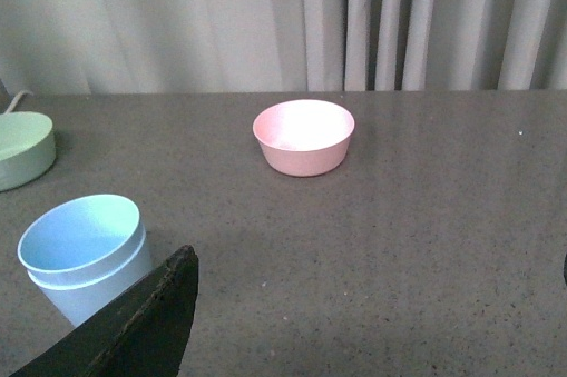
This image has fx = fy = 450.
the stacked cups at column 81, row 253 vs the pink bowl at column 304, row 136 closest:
the stacked cups
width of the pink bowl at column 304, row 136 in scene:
0.113 m
